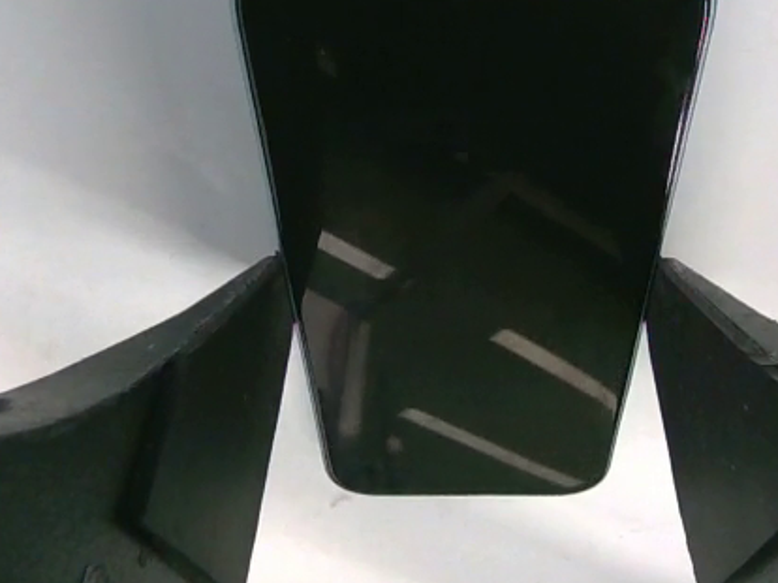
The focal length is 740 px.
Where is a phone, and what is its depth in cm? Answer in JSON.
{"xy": [474, 83], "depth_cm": 11.7}
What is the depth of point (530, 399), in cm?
16.3
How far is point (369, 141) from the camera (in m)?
0.123
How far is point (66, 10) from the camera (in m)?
0.121
